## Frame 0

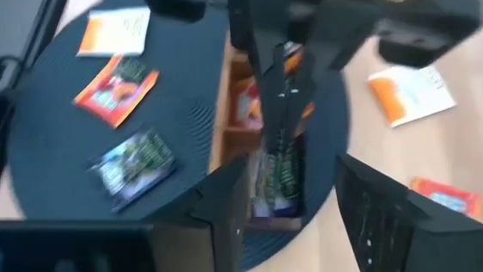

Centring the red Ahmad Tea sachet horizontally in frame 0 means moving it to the right.
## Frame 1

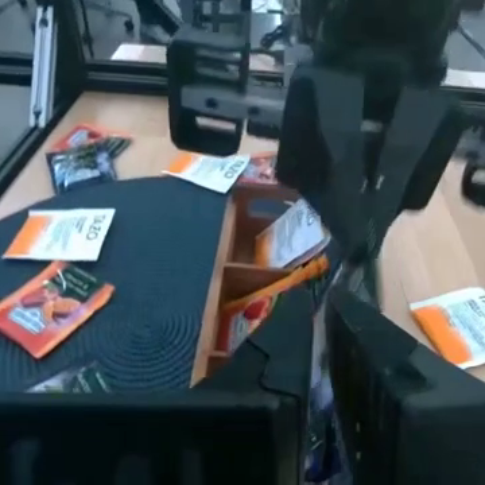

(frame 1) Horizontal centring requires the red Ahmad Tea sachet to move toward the right.
